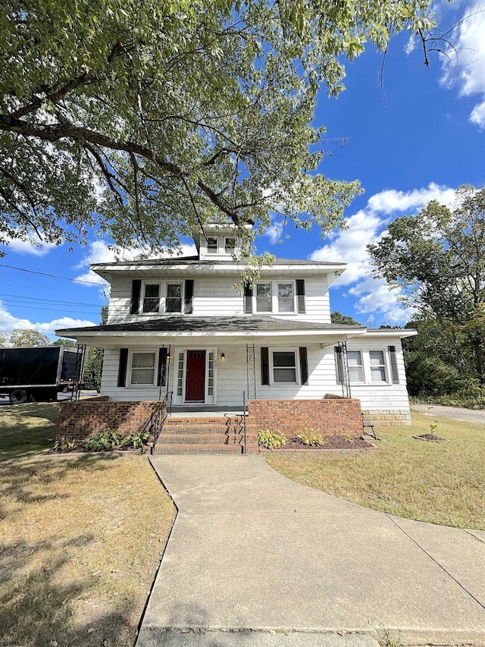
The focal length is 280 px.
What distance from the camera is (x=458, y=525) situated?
3672mm

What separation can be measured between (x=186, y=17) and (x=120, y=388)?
32.6 ft

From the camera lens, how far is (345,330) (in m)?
9.11

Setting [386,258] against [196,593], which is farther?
[386,258]

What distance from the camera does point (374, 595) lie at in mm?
2420

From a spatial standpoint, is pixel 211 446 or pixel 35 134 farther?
pixel 211 446

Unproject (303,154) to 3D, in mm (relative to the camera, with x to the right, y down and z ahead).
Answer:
(1439, -3986, 6629)

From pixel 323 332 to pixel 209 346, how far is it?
164 inches

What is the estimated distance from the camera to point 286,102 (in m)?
6.21

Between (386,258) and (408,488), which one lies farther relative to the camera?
(386,258)

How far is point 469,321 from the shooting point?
761 inches

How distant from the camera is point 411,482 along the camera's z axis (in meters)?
5.08

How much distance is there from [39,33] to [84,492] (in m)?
6.84

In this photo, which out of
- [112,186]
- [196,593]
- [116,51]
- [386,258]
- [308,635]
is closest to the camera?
[308,635]

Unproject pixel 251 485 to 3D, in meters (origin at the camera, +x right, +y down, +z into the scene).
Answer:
(0.16, 2.89, 5.04)

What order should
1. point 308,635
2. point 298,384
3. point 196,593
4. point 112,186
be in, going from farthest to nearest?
1. point 298,384
2. point 112,186
3. point 196,593
4. point 308,635

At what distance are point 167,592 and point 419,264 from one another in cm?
2491

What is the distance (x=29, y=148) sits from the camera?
7.71 metres

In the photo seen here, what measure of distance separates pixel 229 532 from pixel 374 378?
9580 millimetres

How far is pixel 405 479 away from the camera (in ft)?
17.1

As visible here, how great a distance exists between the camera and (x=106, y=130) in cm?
710

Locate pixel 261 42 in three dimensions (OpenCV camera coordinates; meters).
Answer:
(0.36, -5.24, 5.24)

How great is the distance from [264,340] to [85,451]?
19.2ft
